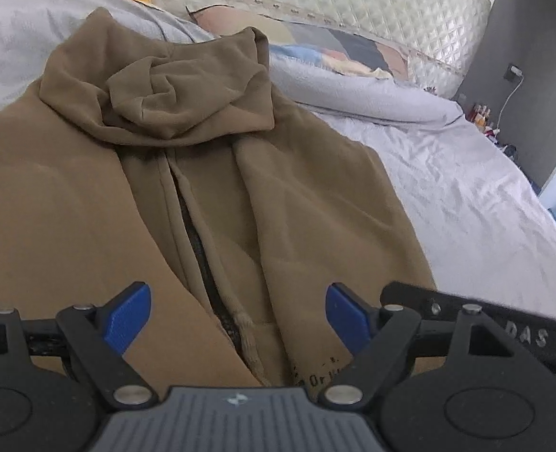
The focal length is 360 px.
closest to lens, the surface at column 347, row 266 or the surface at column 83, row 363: The surface at column 83, row 363
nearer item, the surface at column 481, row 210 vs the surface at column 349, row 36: The surface at column 481, row 210
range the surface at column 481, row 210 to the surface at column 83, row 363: 81.1 centimetres
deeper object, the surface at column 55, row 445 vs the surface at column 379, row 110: The surface at column 379, row 110
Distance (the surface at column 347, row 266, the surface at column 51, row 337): 35.6 centimetres
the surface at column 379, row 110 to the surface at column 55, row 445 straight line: 86.7 centimetres
